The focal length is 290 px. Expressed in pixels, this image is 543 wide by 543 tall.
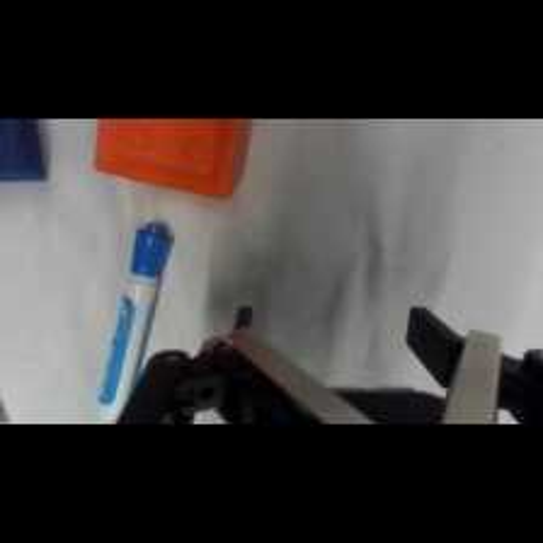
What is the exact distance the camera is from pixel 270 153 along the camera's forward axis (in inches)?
6.73

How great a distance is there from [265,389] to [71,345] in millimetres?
152

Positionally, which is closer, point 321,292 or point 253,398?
point 253,398

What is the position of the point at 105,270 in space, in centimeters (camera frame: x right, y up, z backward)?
(-9.8, 0.3, -17.2)

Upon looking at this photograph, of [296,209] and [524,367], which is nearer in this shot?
[524,367]

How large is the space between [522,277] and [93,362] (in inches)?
11.75

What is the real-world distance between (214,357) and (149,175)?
0.256ft

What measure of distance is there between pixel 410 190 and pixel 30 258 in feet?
0.756

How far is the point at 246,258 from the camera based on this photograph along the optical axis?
0.597 feet

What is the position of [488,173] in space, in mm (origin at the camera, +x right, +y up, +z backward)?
(141, 67, -192)

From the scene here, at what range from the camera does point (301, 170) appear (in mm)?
176

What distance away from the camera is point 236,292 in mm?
186

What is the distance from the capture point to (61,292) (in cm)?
17.2

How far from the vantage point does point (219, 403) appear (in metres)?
0.104

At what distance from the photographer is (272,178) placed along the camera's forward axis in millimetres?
174

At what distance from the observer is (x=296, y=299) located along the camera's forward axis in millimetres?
193

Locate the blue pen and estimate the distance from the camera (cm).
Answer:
[132,326], 16.8 cm

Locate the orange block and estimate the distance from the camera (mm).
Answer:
[170,156], 117 mm

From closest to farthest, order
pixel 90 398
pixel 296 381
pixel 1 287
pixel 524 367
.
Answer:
pixel 296 381 → pixel 524 367 → pixel 1 287 → pixel 90 398
